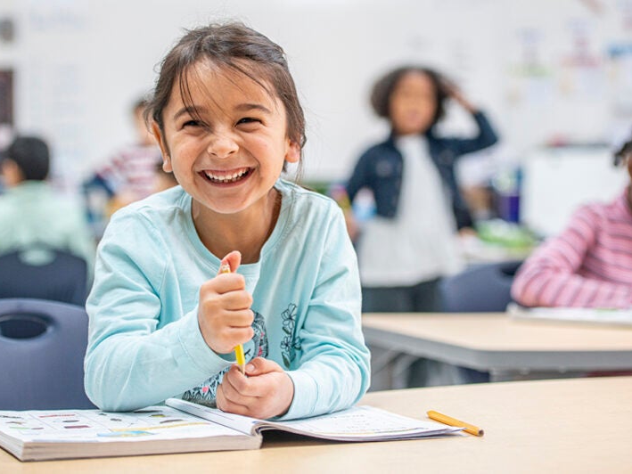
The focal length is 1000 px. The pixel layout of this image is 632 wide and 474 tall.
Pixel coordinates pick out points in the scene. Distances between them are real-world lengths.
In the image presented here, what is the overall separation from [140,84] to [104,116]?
0.98 feet

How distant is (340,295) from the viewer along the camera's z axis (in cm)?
130

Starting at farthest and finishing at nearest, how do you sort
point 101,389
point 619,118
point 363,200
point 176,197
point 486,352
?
point 619,118
point 363,200
point 486,352
point 176,197
point 101,389

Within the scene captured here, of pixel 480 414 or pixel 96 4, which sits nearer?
pixel 480 414

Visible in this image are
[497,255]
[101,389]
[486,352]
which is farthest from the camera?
[497,255]

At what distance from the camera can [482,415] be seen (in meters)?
1.17

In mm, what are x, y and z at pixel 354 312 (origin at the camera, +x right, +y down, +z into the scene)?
(50, 98, 1306)

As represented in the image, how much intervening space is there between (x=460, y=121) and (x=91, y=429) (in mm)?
5761

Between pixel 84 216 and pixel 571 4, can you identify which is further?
pixel 571 4

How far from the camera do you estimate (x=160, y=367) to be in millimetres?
1103

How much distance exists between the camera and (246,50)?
122 cm

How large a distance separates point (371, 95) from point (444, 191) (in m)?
0.46

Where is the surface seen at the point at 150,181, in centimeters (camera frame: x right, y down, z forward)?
(-81, -27, 493)

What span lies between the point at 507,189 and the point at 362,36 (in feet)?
4.43

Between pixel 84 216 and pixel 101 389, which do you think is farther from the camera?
pixel 84 216

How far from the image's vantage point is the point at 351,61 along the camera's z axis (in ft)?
21.1

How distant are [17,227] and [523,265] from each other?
2036 millimetres

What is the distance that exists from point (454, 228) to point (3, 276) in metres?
1.67

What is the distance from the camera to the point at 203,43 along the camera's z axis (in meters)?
1.23

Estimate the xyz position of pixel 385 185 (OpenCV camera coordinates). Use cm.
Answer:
(25, -19, 365)

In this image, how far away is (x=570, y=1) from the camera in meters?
6.66

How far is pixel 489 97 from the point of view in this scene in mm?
6519

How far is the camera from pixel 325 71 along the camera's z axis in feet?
21.0
